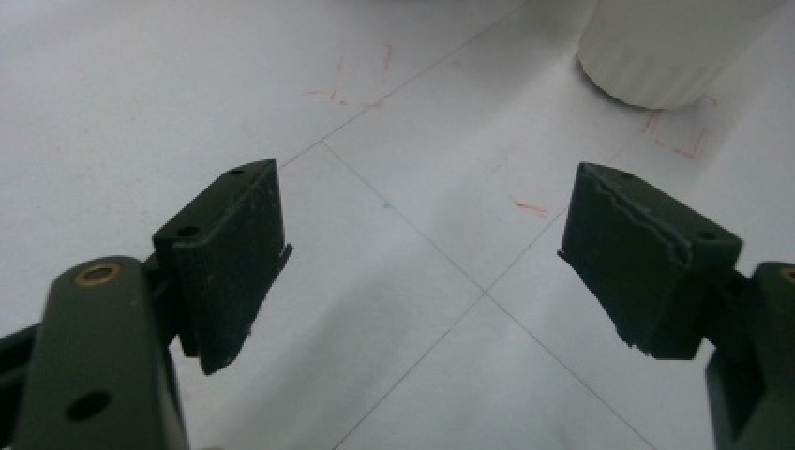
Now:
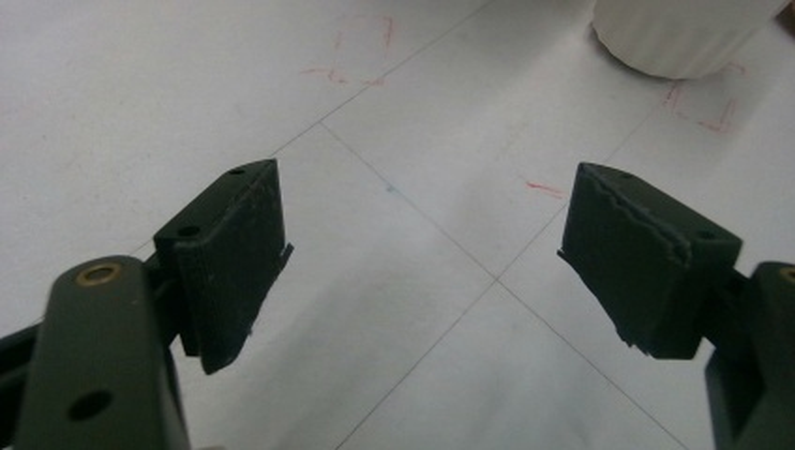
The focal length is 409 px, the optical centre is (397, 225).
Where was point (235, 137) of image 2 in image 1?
[240, 154]
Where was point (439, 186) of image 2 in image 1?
[433, 204]
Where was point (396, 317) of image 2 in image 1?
[390, 327]
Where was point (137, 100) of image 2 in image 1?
[148, 116]
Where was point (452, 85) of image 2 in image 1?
[447, 109]
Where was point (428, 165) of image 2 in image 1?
[423, 184]
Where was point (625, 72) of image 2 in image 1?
[608, 101]
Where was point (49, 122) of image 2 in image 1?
[63, 135]
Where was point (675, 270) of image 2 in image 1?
on the gripper
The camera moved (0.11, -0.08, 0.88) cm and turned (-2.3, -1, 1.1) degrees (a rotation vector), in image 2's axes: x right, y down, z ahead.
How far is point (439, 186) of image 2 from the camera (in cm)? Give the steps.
Same point in image 1: (433, 204)
Lens distortion: small
Corrected for the turn = (433, 204) rotated by (2.3, 1, -1.1) degrees = (440, 187)
Disparity in x = 440 - 439 = 1 px, too small to triangulate
Estimated depth ~ 15.3 cm
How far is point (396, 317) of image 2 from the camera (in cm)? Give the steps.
Same point in image 1: (390, 327)
Lens distortion: small
Corrected for the turn = (390, 327) rotated by (2.3, 1, -1.1) degrees = (399, 310)
Disparity in y = 310 - 317 = -7 px, too small to triangulate
Estimated depth ~ 13.0 cm
